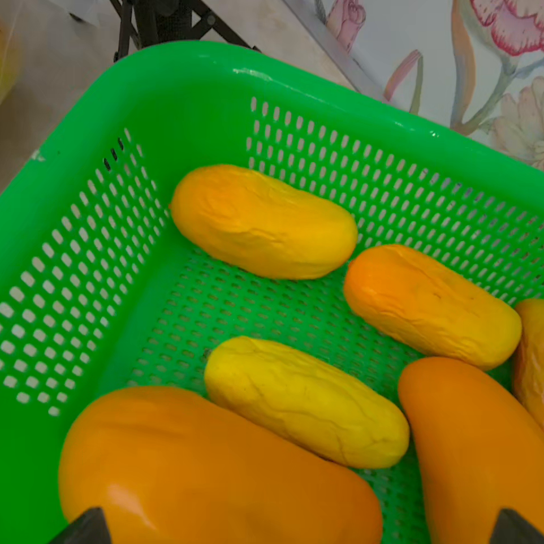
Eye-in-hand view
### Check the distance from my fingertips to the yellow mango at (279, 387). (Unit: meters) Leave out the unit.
0.10

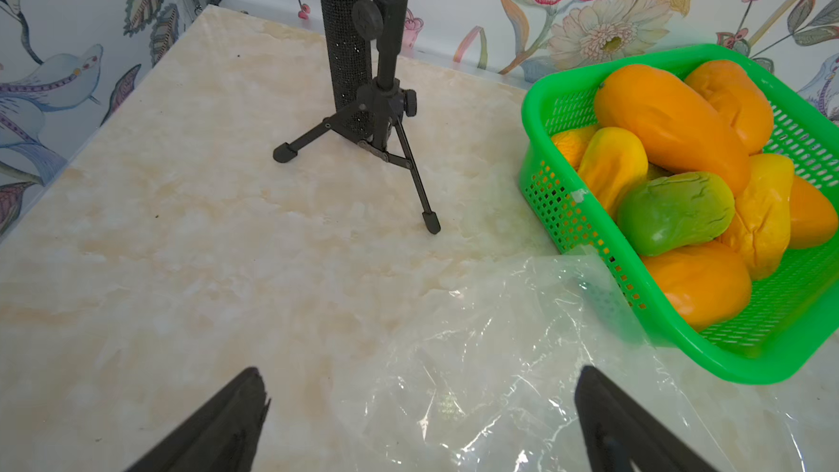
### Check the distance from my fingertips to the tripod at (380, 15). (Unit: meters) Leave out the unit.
0.20

